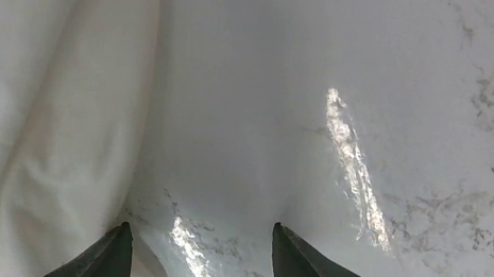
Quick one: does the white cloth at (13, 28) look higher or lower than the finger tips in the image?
higher
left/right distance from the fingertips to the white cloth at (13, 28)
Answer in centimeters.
left 5.7 cm
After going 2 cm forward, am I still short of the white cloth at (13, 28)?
yep
